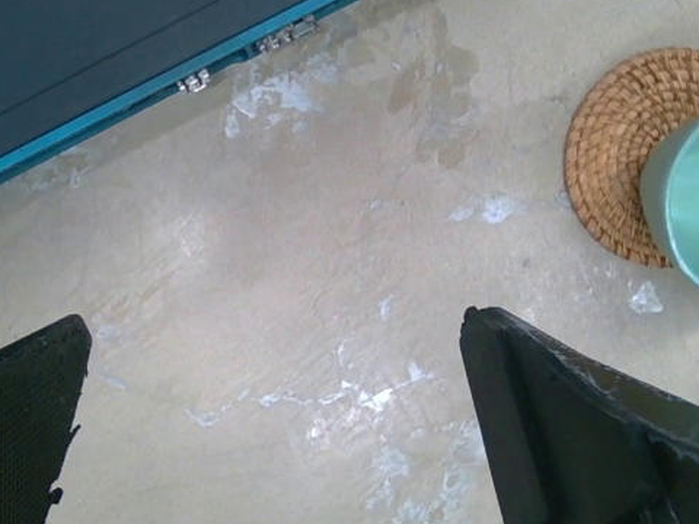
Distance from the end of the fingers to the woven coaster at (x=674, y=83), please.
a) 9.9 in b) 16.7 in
a
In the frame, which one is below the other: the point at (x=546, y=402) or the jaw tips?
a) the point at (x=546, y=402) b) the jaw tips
a
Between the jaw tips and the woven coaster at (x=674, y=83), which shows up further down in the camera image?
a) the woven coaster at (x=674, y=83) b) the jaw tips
b
